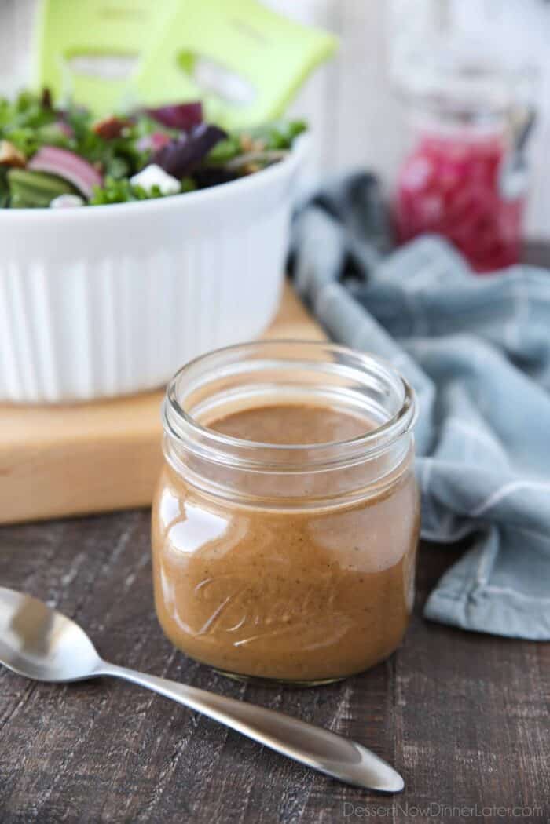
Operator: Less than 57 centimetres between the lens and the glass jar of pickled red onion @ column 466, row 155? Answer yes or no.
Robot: No
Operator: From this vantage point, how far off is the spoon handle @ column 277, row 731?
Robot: 50.5 centimetres
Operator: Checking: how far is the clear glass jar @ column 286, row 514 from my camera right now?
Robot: 51.2 centimetres
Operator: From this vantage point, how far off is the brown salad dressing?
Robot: 51.3 centimetres
